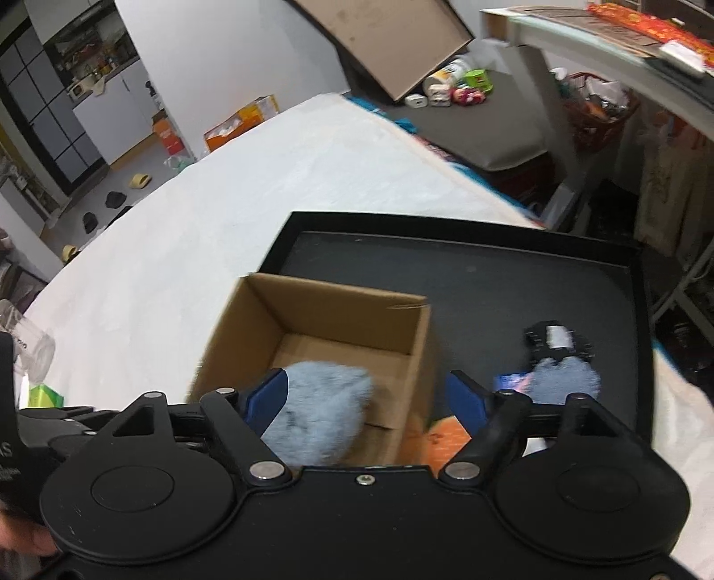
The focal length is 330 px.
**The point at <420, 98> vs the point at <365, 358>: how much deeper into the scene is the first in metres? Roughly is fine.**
0.31

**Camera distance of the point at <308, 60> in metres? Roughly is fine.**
1.30

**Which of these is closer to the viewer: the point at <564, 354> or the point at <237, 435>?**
point at <237, 435>

